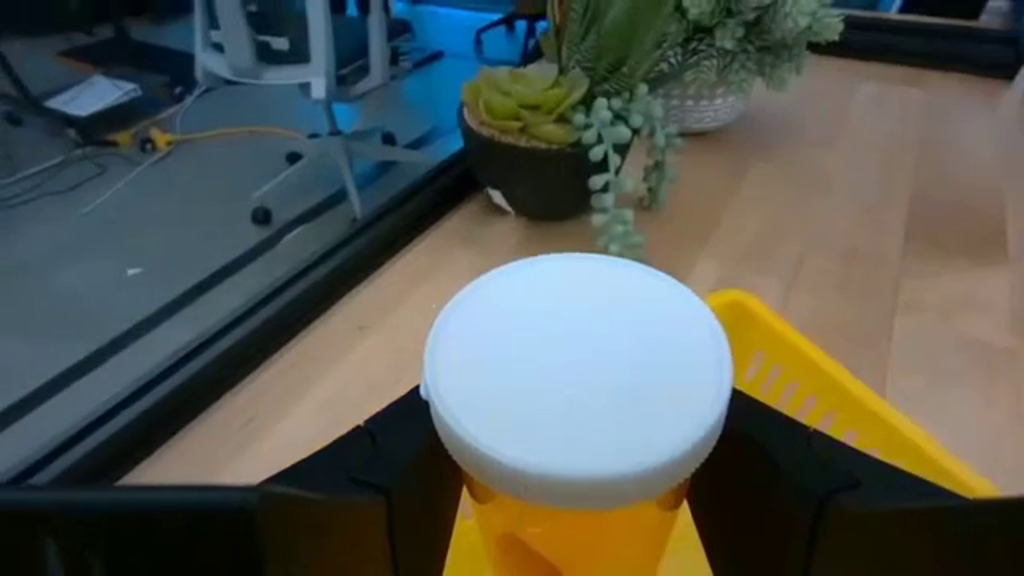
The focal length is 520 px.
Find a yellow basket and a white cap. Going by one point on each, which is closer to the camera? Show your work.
Yellow basket: pixel (788, 375), depth ≈ 15.8 cm
White cap: pixel (578, 370), depth ≈ 6.9 cm
Comparison: 6.9 < 15.8
Closer to the camera: white cap
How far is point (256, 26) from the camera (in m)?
1.419
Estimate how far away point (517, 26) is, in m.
3.152
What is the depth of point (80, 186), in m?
2.054
